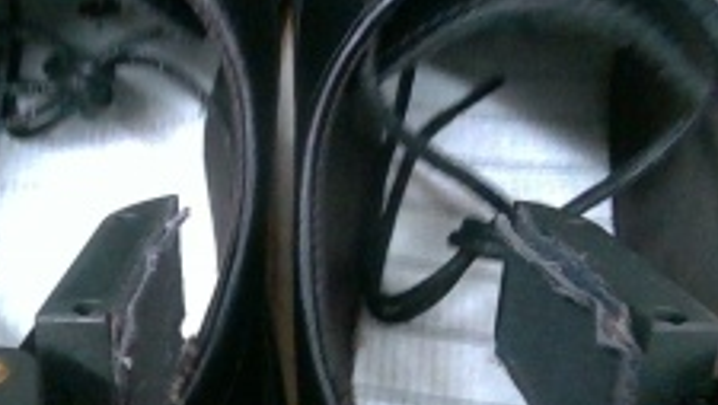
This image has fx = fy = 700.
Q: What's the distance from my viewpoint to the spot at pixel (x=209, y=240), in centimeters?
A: 19.2
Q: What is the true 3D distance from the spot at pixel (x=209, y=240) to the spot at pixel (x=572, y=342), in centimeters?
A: 12.6
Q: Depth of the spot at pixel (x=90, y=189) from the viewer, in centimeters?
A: 19.4
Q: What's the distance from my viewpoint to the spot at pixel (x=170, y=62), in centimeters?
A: 20.3
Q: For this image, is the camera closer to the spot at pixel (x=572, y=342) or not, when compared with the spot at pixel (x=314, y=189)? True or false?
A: True
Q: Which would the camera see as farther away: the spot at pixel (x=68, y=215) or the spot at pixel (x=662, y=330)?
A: spot at pixel (x=68, y=215)
